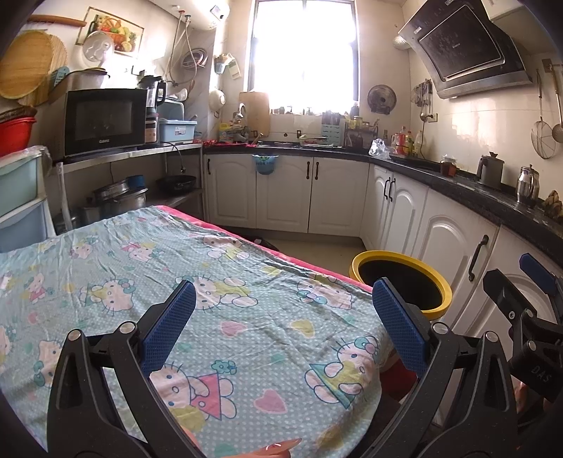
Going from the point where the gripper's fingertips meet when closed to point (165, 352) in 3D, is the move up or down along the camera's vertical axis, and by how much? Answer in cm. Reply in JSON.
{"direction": "down", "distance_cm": 1.9}

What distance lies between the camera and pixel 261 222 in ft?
5.571

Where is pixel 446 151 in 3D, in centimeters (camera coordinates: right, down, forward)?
(120.4, -53.1, 117.6)

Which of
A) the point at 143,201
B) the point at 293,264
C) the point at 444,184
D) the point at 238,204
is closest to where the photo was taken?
the point at 293,264

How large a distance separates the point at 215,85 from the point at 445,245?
2.111 meters

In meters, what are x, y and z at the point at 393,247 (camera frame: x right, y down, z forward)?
(0.563, 0.114, 0.975)

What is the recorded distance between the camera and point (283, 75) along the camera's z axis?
181.9 centimetres

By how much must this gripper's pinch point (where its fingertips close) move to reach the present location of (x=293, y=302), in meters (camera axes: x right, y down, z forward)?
(0.020, 0.084, 0.185)

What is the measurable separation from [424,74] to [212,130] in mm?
2057

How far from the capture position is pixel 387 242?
107.6 centimetres

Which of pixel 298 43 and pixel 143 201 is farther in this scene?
pixel 298 43

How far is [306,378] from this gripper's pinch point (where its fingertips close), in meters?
0.148

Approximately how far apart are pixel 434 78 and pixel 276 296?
1.707m

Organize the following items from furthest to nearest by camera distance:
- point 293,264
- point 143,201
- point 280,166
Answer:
1. point 280,166
2. point 143,201
3. point 293,264

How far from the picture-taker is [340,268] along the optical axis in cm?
140.8

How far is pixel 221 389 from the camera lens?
0.555 feet

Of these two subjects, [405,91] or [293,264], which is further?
[405,91]

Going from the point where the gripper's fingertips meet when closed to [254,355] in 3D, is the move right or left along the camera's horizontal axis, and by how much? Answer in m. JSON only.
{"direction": "left", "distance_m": 0.030}

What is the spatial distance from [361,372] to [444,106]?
5.879 feet

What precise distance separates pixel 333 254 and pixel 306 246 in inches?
8.73

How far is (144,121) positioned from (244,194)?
0.982 m

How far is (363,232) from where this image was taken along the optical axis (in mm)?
1558

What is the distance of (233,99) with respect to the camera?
1848mm

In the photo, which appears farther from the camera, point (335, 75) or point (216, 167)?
point (335, 75)

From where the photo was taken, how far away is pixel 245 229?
5.731 ft

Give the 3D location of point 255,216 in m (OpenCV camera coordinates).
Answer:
(-0.197, -0.064, 1.686)

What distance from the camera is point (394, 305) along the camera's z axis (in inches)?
3.30
